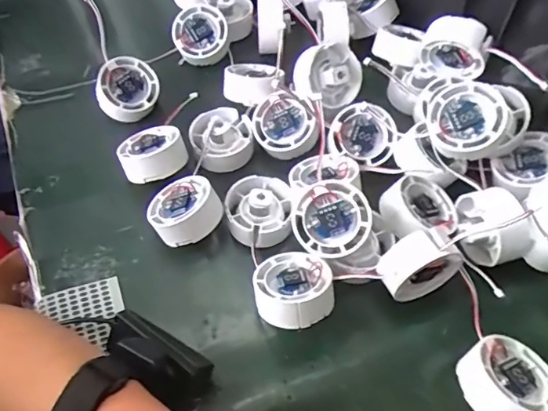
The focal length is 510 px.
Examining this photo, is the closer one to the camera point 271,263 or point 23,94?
point 271,263

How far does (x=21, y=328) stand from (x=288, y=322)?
166mm

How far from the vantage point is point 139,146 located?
1.382ft

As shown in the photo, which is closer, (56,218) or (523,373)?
(523,373)

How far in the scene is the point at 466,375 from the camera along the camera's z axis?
321 mm

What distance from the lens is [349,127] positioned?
42.7 cm

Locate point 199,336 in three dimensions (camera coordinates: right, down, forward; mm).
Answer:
(-53, 92, 355)

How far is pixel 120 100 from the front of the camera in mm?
451

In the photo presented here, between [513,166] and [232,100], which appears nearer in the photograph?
[513,166]

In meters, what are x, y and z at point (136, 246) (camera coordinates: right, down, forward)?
(-0.110, 0.033, 0.399)

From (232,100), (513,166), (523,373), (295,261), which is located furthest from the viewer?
(232,100)

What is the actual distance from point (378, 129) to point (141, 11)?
1.287 ft

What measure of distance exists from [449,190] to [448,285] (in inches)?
3.30

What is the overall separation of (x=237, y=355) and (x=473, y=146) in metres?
0.229

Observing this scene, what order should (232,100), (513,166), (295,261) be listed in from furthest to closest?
1. (232,100)
2. (513,166)
3. (295,261)

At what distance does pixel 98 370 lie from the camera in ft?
0.911

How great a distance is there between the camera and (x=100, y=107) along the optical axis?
0.466 m

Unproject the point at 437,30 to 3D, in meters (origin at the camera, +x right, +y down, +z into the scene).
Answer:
(0.135, -0.145, 0.429)

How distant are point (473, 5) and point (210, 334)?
0.334 meters

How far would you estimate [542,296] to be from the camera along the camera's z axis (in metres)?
0.393

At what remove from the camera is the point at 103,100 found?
457 millimetres

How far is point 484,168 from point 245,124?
0.201 m

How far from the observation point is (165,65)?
523 millimetres
